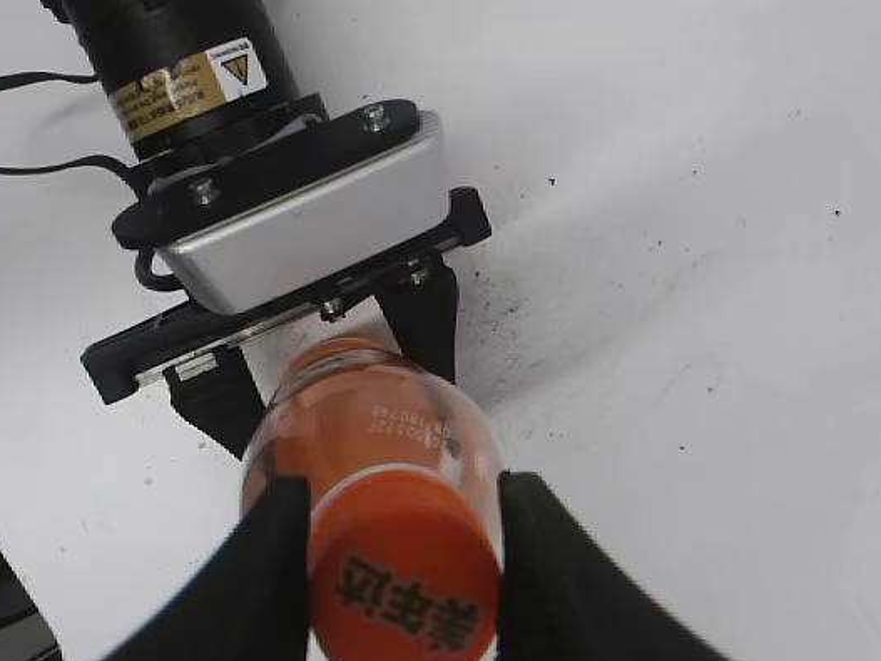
Give the depth of the orange cap at (405, 601) relative to the camera. (Unit: cm)
Answer:
The camera is separated from the orange cap at (405, 601) by 11.1 cm.
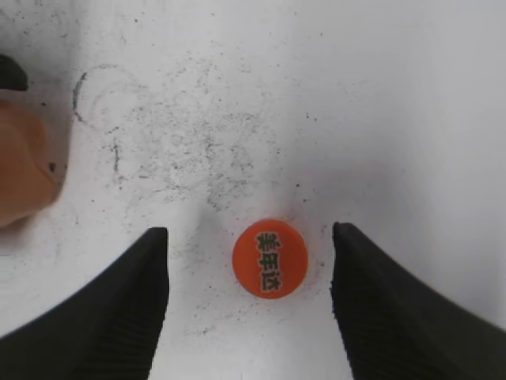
Give the depth of the orange cap at (269, 259) relative to the camera. (Unit: cm)
Answer:
The camera is separated from the orange cap at (269, 259) by 14.4 cm.
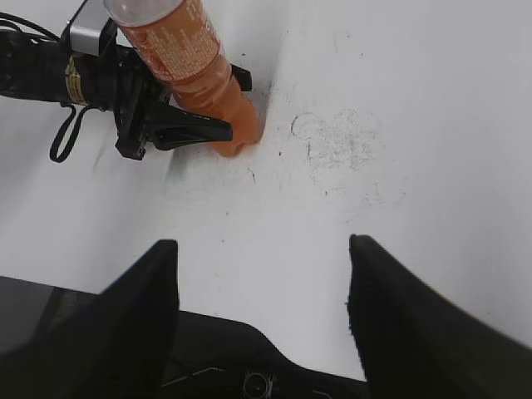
Give the depth of the bottle relative to the camera. (Unit: cm)
Answer:
The camera is separated from the bottle by 28.1 cm.
